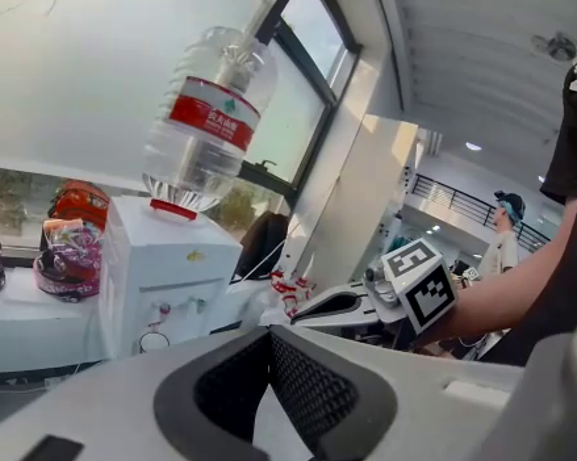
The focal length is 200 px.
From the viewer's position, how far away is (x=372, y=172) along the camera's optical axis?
4.451ft

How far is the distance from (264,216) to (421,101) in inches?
106.37

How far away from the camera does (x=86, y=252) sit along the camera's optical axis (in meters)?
0.47

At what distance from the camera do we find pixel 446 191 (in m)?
6.09

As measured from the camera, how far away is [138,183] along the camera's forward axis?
75.2 cm

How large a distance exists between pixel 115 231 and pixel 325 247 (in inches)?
52.20

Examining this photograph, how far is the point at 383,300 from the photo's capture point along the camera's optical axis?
0.21m

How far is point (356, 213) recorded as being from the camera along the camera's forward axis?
54.98 inches

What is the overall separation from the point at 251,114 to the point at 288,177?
1.16 meters

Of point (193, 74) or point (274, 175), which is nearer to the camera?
point (193, 74)

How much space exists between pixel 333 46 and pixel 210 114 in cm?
179.6

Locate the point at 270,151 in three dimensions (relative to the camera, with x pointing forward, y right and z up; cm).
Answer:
(127.5, -11.9, 53.3)

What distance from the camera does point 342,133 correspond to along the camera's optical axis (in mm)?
1486

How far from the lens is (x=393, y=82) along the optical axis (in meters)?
1.66

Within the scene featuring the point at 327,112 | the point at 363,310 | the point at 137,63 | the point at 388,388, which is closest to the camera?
the point at 388,388

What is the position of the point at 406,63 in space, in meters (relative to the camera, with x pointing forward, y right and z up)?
(1.498, 1.235, 1.661)

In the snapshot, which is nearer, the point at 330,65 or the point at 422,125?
the point at 330,65

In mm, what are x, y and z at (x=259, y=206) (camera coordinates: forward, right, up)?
(1527, -225, 185)

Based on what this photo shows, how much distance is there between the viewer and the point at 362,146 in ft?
4.61

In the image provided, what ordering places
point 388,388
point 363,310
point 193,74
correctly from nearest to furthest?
point 388,388 < point 363,310 < point 193,74

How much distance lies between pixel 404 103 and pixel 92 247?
320.1 centimetres

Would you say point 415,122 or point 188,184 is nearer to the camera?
point 188,184

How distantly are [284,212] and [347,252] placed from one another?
2.007 feet
